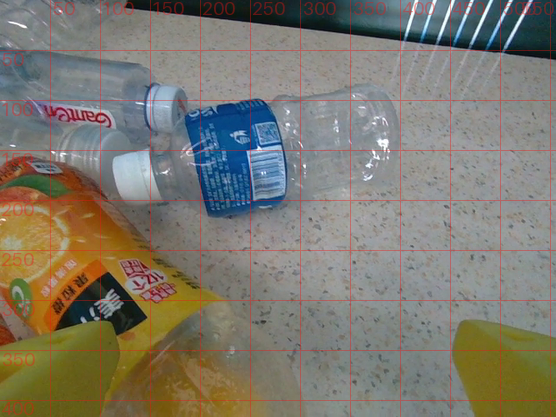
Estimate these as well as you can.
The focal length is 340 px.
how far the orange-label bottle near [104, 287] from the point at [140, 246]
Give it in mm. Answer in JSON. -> {"value_mm": 22}
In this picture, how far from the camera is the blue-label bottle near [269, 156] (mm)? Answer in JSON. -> {"value_mm": 178}
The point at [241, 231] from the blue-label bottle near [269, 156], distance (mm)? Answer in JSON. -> {"value_mm": 56}
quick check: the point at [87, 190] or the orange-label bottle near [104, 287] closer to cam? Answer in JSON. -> {"value": "orange-label bottle near [104, 287]"}
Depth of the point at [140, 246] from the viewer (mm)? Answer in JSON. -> {"value_mm": 138}
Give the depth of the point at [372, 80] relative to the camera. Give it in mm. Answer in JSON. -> {"value_mm": 326}
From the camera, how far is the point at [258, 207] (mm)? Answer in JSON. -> {"value_mm": 201}
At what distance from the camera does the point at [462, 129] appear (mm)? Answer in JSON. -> {"value_mm": 281}
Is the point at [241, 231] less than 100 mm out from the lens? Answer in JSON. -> {"value": false}
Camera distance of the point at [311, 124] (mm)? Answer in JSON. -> {"value_mm": 186}
